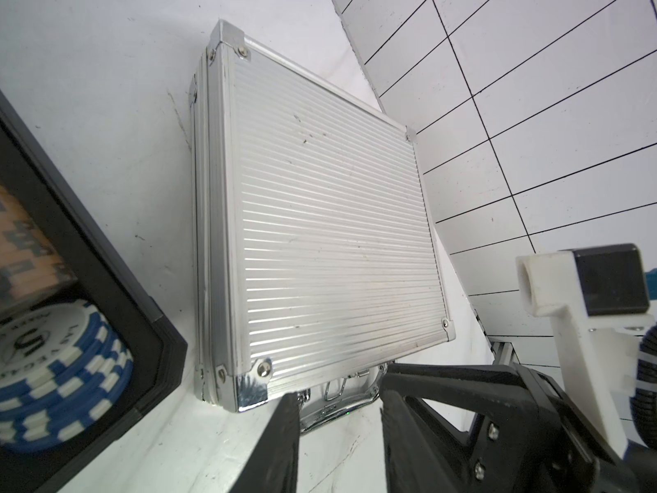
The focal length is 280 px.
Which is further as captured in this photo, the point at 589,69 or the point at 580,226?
the point at 580,226

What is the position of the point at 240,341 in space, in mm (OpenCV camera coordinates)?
(-40, 41, 127)

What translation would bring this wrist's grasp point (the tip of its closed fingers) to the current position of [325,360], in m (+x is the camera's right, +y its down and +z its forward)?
(-0.003, 0.010, 0.062)

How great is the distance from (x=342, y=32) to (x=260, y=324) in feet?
1.29

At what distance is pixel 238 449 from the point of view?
0.07m

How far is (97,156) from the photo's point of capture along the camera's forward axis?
162mm

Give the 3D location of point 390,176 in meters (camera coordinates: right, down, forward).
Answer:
(0.057, -0.060, 0.250)

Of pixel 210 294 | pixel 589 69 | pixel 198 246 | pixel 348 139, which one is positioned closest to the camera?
pixel 210 294

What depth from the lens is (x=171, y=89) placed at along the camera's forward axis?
0.657 ft

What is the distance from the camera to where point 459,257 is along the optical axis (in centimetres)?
47.0

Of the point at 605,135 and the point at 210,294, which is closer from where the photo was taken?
the point at 210,294

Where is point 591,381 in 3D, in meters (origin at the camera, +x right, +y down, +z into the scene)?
(0.124, 0.060, 0.128)

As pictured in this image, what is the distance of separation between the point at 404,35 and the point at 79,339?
48.4 cm

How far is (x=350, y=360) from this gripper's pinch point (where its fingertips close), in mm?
76

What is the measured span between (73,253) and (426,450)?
0.14 metres

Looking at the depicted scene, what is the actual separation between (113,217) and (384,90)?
42.0 cm

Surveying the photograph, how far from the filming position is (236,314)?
0.13 metres

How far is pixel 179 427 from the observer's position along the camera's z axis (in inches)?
6.17

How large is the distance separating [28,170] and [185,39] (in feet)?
0.55

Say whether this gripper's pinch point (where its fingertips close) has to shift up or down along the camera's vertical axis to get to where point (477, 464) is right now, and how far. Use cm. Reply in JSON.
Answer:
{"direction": "down", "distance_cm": 5.7}

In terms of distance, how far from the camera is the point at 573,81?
31.2cm

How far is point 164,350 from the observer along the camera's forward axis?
0.12m

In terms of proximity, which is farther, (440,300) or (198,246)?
(440,300)

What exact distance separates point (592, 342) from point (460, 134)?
34.2 centimetres

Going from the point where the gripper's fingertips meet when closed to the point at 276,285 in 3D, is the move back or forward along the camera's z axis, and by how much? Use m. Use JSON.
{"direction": "forward", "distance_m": 0.052}

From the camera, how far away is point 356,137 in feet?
0.75

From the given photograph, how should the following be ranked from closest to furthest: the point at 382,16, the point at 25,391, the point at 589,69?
the point at 25,391
the point at 589,69
the point at 382,16
